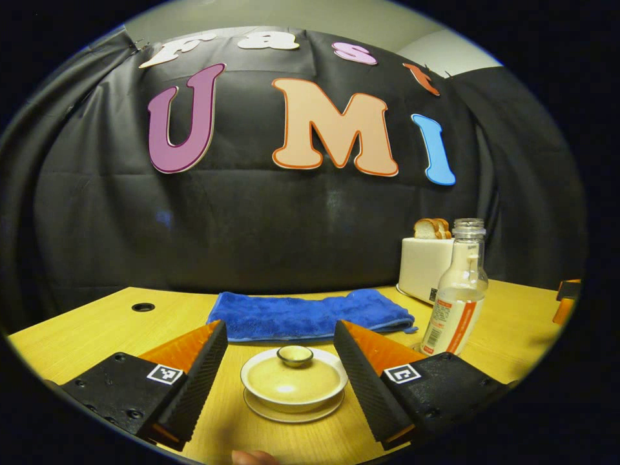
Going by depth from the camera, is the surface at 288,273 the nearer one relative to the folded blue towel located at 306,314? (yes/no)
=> No
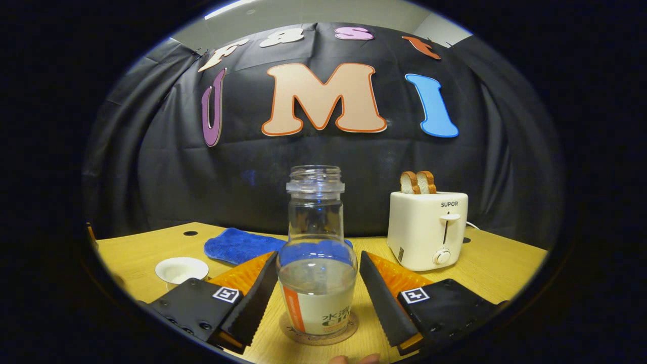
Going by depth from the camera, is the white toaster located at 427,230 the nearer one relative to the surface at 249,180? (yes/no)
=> Yes
